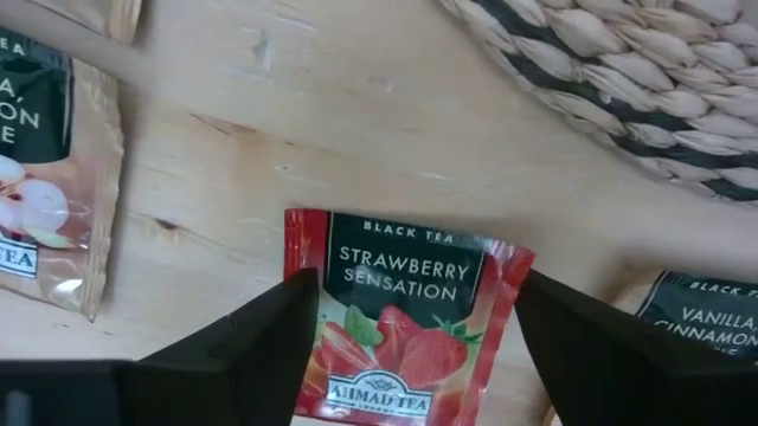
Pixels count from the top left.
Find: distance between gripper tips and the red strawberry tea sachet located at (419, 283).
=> 1.9 centimetres.
